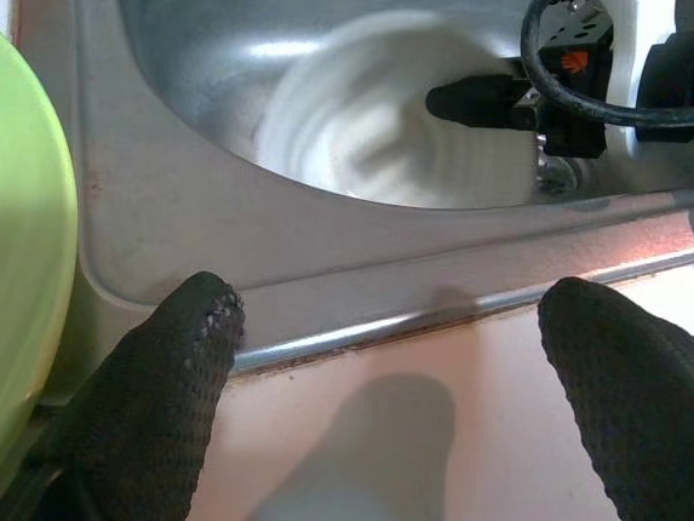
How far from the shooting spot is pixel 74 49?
17.1 cm

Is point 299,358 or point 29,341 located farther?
point 299,358

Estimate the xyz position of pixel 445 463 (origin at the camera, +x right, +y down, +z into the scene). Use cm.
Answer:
(2.5, 5.1, 12.2)

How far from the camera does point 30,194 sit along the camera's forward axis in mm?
123

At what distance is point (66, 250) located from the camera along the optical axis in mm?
115

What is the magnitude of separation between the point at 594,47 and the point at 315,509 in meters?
0.204

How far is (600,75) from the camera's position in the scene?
20.5cm

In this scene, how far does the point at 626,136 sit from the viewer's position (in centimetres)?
21.4

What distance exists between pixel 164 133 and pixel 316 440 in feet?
0.344

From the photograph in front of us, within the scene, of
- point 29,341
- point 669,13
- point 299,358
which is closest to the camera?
point 29,341

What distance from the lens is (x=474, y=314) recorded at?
14.1 centimetres

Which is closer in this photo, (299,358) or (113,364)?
(113,364)

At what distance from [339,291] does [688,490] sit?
0.295ft

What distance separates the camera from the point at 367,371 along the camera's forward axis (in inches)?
5.09

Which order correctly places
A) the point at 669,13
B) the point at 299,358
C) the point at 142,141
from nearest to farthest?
the point at 299,358
the point at 142,141
the point at 669,13

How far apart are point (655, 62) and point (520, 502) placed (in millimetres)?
173

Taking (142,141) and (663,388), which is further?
(142,141)

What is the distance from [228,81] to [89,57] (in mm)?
230

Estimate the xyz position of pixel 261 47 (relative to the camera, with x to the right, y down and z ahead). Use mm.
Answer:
(-70, -172, 398)

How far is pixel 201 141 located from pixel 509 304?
0.354 feet

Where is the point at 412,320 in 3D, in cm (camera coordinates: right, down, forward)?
(1.8, 1.7, 13.7)

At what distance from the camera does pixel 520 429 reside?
0.128m

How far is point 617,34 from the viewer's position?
0.646ft
